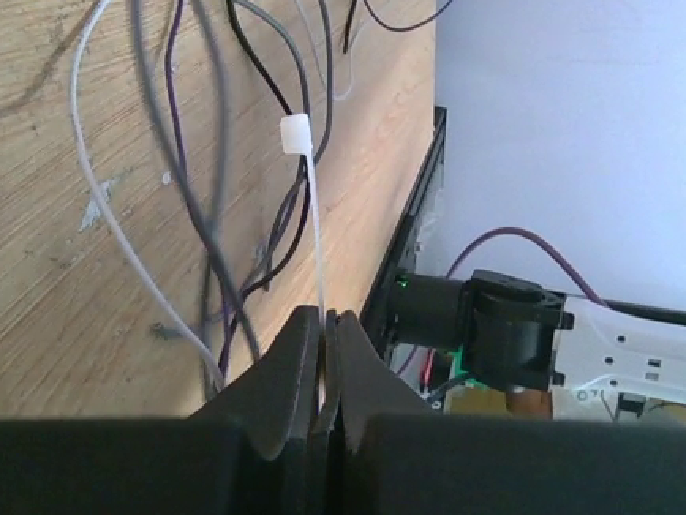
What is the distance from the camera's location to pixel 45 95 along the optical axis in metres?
0.144

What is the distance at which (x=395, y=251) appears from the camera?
562mm

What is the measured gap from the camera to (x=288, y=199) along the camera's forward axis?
0.991 ft

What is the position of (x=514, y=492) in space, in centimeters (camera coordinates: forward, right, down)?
(3.2, 0.9, 1.2)

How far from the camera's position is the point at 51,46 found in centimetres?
14.4

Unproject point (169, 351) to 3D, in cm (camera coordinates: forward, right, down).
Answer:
(21.6, -6.1, 3.3)

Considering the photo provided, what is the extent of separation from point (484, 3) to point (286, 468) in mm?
704

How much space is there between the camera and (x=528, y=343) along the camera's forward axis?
0.475 m

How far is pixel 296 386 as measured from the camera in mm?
93

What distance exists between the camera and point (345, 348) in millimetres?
111

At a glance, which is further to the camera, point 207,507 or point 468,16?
point 468,16

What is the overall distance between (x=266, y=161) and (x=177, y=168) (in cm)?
7.3

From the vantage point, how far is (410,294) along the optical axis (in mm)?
532

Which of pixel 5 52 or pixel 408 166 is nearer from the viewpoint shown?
pixel 5 52

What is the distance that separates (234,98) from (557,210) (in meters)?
0.634

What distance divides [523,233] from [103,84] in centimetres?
69.7

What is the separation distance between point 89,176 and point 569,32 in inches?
24.70

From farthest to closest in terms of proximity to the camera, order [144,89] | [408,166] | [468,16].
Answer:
[468,16] > [408,166] > [144,89]

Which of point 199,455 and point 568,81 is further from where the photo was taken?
point 568,81

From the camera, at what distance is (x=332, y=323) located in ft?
0.421

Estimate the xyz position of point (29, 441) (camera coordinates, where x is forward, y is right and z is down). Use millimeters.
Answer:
(33, -17, 10)

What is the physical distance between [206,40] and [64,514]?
0.669 ft

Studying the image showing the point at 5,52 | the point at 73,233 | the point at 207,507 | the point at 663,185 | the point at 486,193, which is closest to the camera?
the point at 207,507
